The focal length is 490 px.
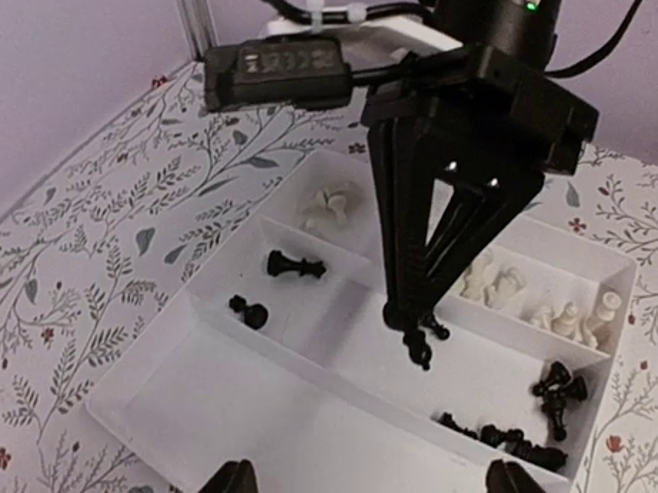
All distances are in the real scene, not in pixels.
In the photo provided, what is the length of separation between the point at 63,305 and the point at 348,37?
32.7 cm

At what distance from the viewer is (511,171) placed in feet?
0.61

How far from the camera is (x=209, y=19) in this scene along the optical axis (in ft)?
2.09

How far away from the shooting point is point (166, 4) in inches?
23.29

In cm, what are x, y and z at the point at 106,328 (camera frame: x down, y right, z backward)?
(6.3, -17.1, -34.5)

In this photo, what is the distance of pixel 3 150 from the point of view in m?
0.46

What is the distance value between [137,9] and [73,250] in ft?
1.13

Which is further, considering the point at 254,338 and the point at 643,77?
the point at 643,77

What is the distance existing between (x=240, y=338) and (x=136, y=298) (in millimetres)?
107

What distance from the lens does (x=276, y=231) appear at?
1.154ft

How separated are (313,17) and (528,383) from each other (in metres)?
0.24

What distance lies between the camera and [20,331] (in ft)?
1.16

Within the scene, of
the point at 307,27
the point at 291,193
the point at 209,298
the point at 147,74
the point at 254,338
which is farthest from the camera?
the point at 147,74

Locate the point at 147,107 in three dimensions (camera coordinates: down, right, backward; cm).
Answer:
(-16.9, -22.5, -55.7)

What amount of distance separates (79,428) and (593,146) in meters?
0.50

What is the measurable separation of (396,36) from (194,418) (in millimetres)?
247

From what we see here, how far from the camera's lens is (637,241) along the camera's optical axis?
33.3cm

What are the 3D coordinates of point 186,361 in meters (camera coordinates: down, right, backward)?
(0.078, -0.097, -0.316)

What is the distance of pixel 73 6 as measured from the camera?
474mm

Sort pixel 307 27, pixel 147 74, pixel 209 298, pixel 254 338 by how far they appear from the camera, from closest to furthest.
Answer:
pixel 307 27 < pixel 254 338 < pixel 209 298 < pixel 147 74

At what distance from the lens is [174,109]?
54.4 cm

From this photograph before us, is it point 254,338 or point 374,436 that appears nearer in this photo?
point 374,436
